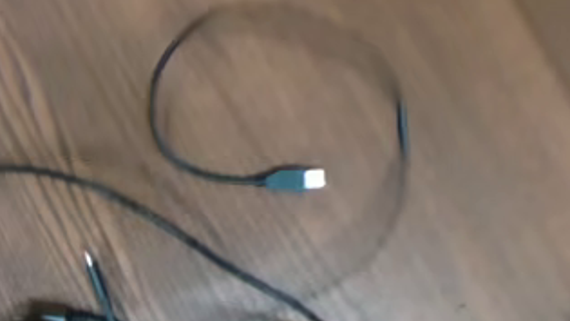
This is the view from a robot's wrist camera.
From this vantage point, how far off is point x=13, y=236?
Approximately 0.39 metres.

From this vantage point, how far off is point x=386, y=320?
Approximately 0.43 metres.

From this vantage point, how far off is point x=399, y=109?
Approximately 0.46 metres.

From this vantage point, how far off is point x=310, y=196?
Approximately 0.43 metres.

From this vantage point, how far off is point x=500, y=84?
Approximately 0.49 metres.

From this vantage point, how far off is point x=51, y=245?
Approximately 0.39 metres.

